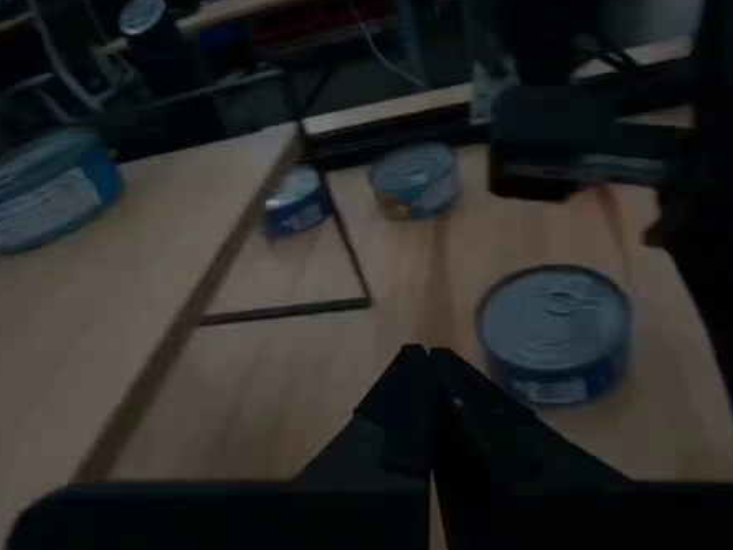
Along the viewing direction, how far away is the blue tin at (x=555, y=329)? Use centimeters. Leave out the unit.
28.7
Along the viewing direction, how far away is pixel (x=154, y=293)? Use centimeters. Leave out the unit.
21.4
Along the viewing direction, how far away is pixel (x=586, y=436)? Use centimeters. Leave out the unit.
26.6
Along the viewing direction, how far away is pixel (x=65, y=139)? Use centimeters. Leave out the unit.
30.7
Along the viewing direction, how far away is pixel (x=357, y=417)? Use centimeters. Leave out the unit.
7.4
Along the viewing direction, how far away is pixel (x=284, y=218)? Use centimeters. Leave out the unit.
50.2
